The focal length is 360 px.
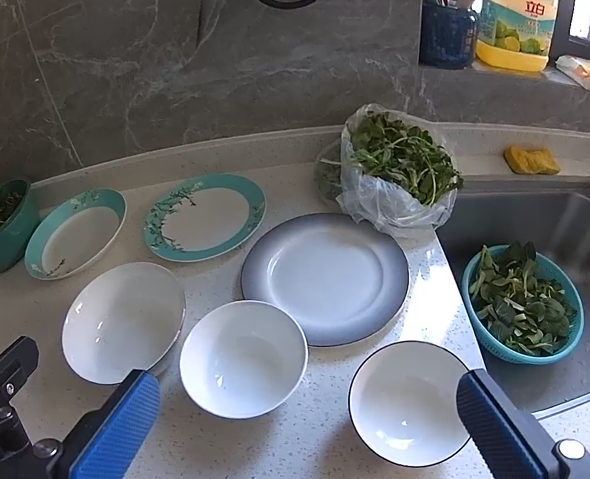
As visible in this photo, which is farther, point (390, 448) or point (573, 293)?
point (573, 293)

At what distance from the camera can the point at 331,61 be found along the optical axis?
1.726 ft

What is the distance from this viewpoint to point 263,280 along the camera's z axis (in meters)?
0.467

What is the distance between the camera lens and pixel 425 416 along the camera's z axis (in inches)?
12.50

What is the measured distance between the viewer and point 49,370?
40.0 cm

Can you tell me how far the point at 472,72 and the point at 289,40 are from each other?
32.2 cm

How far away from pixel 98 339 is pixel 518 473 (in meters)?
0.470

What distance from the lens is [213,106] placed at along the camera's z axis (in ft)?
1.866

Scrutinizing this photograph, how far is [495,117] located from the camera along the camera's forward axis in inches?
23.80

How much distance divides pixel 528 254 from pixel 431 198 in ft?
1.137

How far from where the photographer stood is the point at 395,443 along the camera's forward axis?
0.295 metres

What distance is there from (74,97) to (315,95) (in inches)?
16.65

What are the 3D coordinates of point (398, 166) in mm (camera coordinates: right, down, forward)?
(146, -106, 495)

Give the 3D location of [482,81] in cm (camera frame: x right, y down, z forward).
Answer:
(33.4, -29.4, 55.1)

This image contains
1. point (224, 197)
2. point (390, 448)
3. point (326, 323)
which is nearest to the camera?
point (390, 448)

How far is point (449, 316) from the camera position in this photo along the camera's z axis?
419 millimetres

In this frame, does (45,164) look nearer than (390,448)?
No

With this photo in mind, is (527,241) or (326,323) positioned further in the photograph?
(527,241)

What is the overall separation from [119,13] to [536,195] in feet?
2.672

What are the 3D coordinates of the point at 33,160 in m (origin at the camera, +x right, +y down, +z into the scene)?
(-0.534, -0.173, 0.589)

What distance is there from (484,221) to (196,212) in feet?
1.778

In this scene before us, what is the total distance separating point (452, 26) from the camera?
0.480m

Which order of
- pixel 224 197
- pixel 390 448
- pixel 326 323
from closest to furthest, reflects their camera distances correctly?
pixel 390 448, pixel 326 323, pixel 224 197
